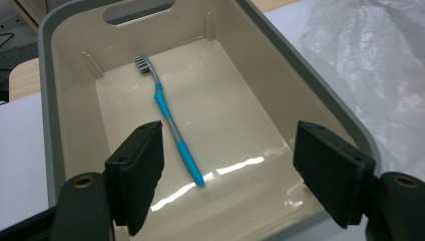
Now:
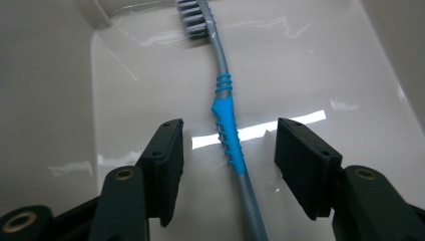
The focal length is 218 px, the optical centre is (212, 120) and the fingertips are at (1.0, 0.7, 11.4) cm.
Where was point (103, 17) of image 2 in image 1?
[100, 72]
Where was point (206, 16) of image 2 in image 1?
[147, 62]
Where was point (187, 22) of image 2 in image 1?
[139, 66]
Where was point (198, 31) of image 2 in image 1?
[145, 69]
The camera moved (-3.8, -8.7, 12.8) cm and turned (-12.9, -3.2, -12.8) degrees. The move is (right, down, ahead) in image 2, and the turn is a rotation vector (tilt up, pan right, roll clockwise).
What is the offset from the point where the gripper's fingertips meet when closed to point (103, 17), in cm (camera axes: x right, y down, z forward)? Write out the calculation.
Same point in image 1: (100, 72)
Lens distortion: small
Without the rotation = (100, 72) rotated by (12.9, 3.2, 12.8) degrees = (125, -5)
Parallax in x = 125 − 103 = 22 px
Pixels from centre = 125 − 212 = -87 px
Depth = (focal length × move right − pixels from centre × move ahead) / parallax = (218 × (-3.8) − (-87) × 12.8) / 22 = (-828.4 − (-1113.6)) / 22 = 285.2 / 22 = 13.0 cm
Right of the camera = (x − centre x) × depth / focal length = (103 − 212) × 13.0 / 218 = -6.5 cm
Down from the camera = (y − centre y) × depth / focal length = (17 − 120) × 13.0 / 218 = -6.1 cm
Offset = (right, down, depth) − fingertips = (-6.5, -6.1, 13.0) − (1.0, 0.7, 11.4) = (-7.5, -6.8, 1.6) cm
Between the fingers? no
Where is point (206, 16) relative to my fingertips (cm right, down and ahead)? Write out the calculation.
Same point in image 1: (147, 62)
Lens distortion: small
Without the rotation = (147, 62) rotated by (12.9, 3.2, 12.8) degrees = (176, -7)
Parallax in x = 176 − 206 = -30 px
Pixels from centre = 176 − 212 = -36 px
Depth = (focal length × move right − pixels from centre × move ahead) / parallax = (218 × (-3.8) − (-36) × 12.8) / (-30) = (-828.4 − (-460.8)) / (-30) = -367.6 / (-30) = 12.3 cm
Right of the camera = (x − centre x) × depth / focal length = (206 − 212) × 12.3 / 218 = -0.3 cm
Down from the camera = (y − centre y) × depth / focal length = (16 − 120) × 12.3 / 218 = -5.9 cm
Offset = (right, down, depth) − fingertips = (-0.3, -5.9, 12.3) − (1.0, 0.7, 11.4) = (-1.3, -6.6, 0.9) cm
Between the fingers? no
